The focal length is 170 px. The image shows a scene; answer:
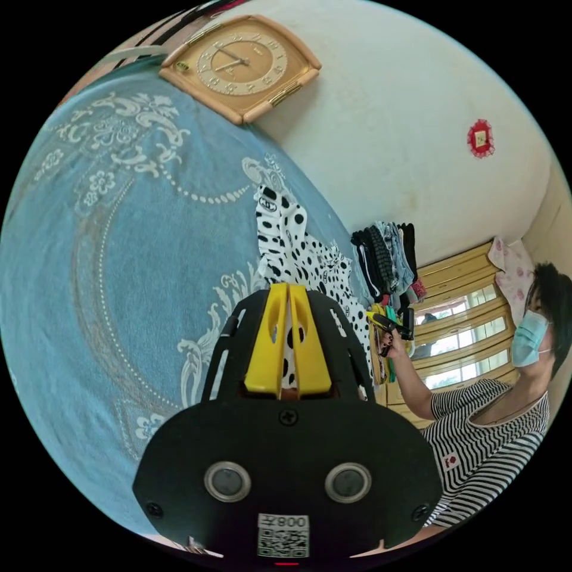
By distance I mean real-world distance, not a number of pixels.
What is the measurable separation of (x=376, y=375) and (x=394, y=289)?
0.638m

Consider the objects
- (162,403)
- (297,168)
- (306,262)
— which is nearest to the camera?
(162,403)

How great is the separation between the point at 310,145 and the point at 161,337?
92.4 centimetres

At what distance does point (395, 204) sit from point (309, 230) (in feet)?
2.964

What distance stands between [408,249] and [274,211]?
0.991m

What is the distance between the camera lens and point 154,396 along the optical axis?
0.124 metres

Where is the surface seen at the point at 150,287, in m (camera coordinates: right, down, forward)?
(-0.163, -0.005, 0.157)

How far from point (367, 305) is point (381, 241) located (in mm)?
462

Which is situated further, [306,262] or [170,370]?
[306,262]

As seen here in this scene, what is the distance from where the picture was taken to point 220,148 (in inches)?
12.11

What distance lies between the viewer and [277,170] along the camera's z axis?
20.20 inches

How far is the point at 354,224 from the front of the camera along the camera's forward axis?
115.6cm

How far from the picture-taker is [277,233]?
36.8 centimetres

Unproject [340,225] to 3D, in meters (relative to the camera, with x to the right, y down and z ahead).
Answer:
(0.339, -0.434, 1.024)

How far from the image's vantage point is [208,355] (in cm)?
19.5

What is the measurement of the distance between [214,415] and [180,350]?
163 millimetres

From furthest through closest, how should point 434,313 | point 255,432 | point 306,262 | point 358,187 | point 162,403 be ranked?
1. point 434,313
2. point 358,187
3. point 306,262
4. point 162,403
5. point 255,432

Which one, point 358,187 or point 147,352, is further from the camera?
point 358,187

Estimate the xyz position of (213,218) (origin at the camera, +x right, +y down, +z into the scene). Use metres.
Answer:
(-0.131, -0.125, 0.256)

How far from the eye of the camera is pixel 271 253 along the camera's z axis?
1.132 feet

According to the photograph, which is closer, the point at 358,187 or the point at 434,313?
the point at 358,187

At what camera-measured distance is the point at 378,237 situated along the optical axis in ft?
3.446

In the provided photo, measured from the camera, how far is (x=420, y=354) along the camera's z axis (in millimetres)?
1660
